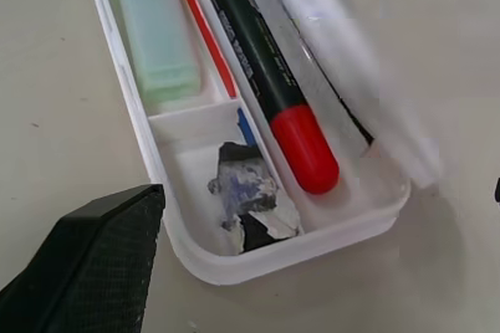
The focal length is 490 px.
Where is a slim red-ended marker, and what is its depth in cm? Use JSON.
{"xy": [297, 133], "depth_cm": 19.6}
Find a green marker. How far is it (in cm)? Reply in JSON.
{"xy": [166, 65], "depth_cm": 20.8}
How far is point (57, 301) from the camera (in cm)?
6.0
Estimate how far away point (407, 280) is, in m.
0.18
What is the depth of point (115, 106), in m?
0.21
